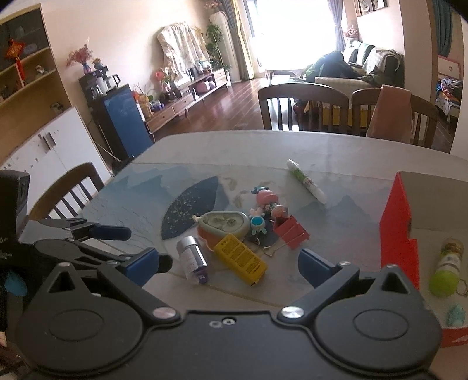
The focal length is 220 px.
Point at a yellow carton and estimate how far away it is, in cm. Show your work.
Pixel: (246, 264)
Opposite edges: (220, 241), (260, 277)
Size in the image = √((260 − 220)² + (277 − 241)²) = 54 px
Physical size ≈ 7.0 cm
Distance = focal length × physical size / size in the image = 220 × 7.0 / 54 = 28.5 cm
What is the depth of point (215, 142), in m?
0.624
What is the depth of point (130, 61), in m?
2.281
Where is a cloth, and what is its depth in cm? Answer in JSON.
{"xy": [182, 49], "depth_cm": 295.7}
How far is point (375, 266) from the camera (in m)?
0.249
